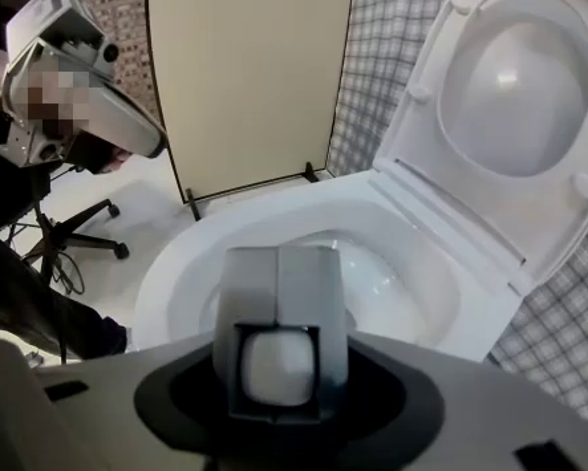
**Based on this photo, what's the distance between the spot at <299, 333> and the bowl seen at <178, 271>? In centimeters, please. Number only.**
20

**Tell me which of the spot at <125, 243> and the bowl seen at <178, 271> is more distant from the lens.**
spot at <125, 243>

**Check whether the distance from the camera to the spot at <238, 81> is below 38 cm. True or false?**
false

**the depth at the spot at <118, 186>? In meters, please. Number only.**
1.04

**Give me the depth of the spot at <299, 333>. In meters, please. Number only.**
0.07

